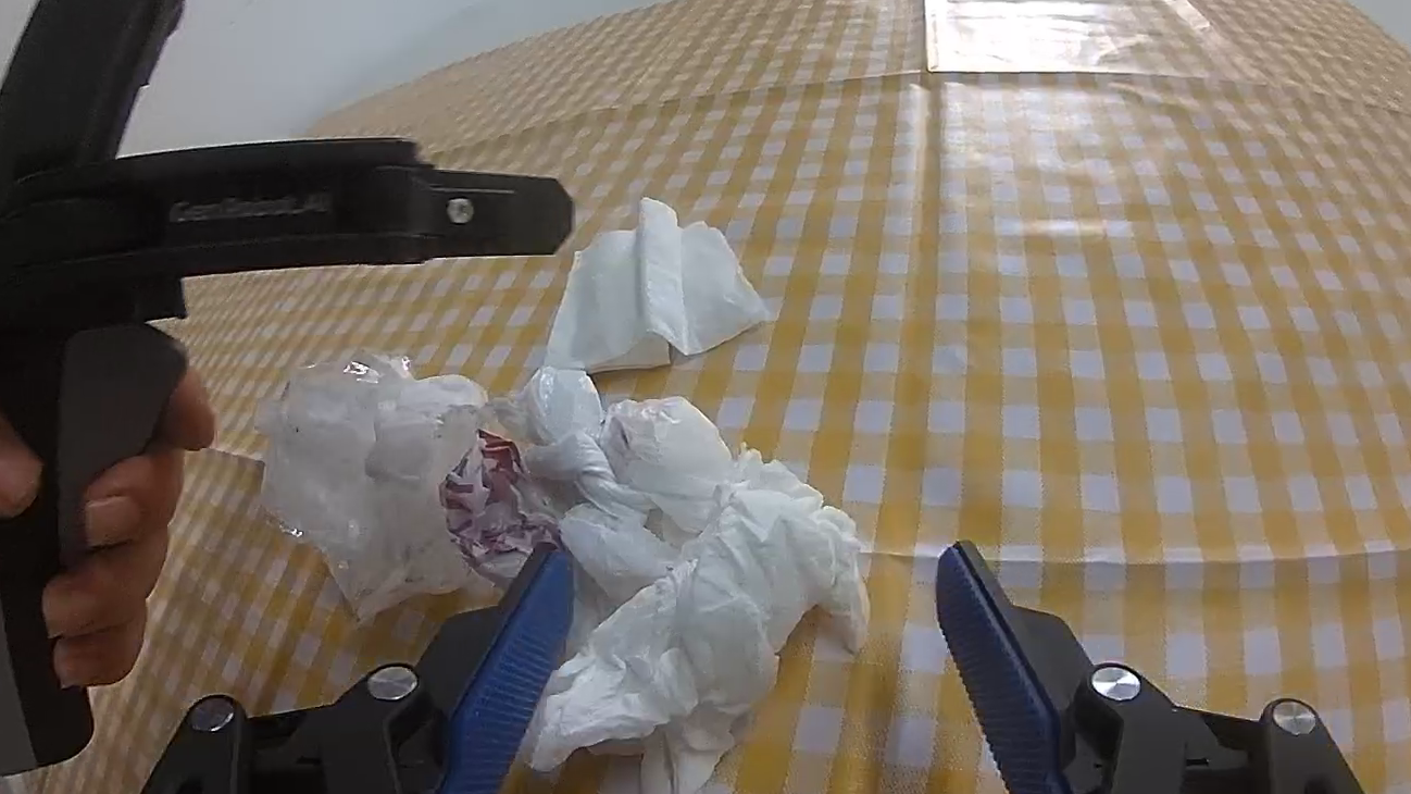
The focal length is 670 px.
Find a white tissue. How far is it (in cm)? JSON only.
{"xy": [659, 286], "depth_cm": 22.8}
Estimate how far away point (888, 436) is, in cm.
18.8
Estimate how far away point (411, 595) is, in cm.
18.6
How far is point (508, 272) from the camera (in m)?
0.29
